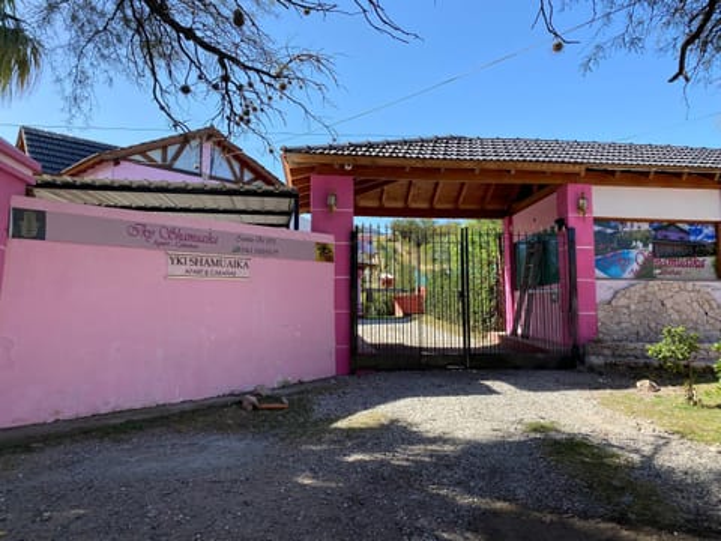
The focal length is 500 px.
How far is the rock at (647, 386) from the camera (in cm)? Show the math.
Opposite edges: (635, 385), (660, 387)
Actual span ≈ 36.2 cm
Span in pixels = √((660 - 635)² + (387 - 385)²) = 25 px
Depth = focal length · actual span / span in pixels = 500 · 36.2 / 25 = 724.0 cm
